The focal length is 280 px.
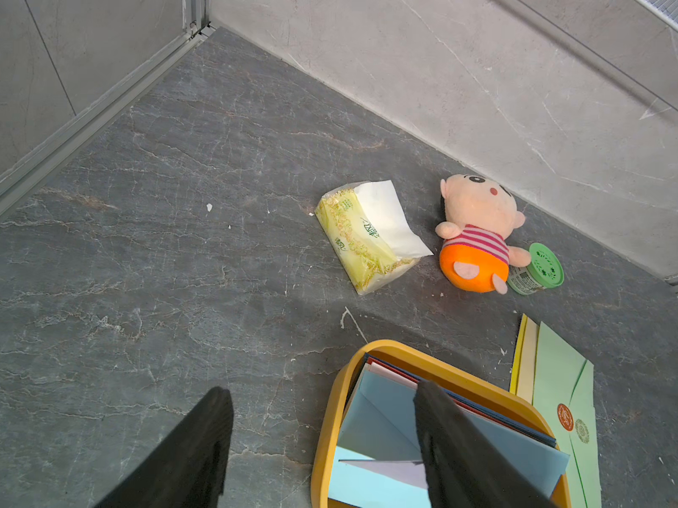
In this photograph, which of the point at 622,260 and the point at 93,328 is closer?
the point at 93,328

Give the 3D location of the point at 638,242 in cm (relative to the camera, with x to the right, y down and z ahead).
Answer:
(66.5, -2.6, 67.1)

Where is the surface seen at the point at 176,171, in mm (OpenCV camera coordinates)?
(-202, -97, 339)

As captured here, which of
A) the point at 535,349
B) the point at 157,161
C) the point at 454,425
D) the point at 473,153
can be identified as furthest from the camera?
the point at 473,153

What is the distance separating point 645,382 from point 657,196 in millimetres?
335

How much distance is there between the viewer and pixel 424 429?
9.3 centimetres

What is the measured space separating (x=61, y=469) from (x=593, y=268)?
2.728 ft

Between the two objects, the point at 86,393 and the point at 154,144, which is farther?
the point at 154,144

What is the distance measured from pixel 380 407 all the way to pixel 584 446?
34.6 centimetres

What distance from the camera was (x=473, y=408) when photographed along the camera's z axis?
279 millimetres

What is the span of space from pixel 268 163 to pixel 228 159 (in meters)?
0.054

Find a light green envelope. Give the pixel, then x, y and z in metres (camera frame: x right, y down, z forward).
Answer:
(557, 373), at (0.315, 0.162, 0.439)

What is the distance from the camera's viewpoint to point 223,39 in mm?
475

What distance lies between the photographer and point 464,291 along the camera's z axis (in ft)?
1.445

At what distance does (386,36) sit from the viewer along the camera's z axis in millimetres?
466

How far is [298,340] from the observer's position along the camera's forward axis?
0.314 m

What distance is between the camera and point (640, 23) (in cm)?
40.3

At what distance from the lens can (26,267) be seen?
0.244 m
